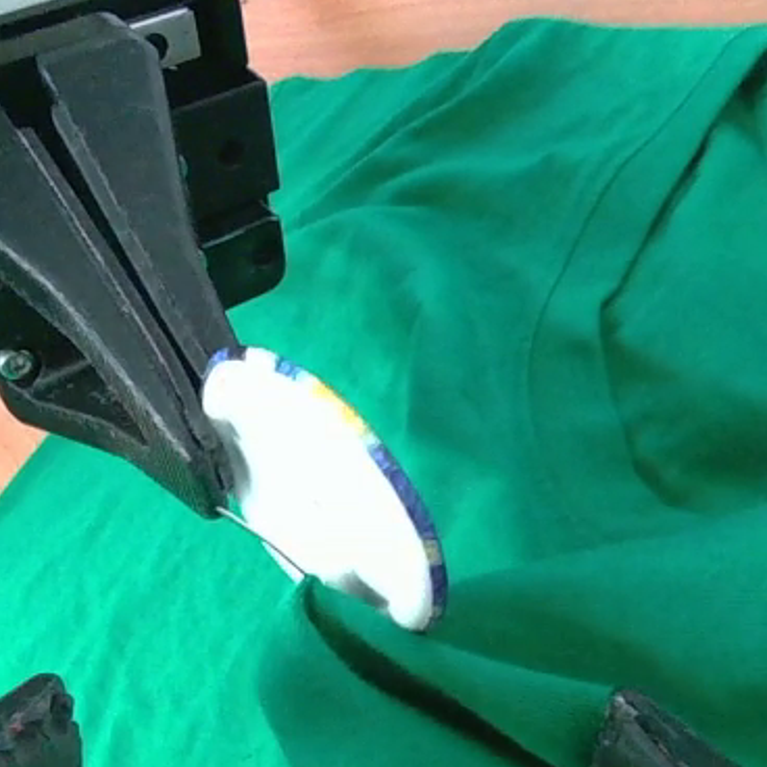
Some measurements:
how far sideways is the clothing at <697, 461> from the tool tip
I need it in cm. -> Right by 7.1 centimeters.
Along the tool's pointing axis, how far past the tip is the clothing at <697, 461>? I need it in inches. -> Around 2.8 inches.
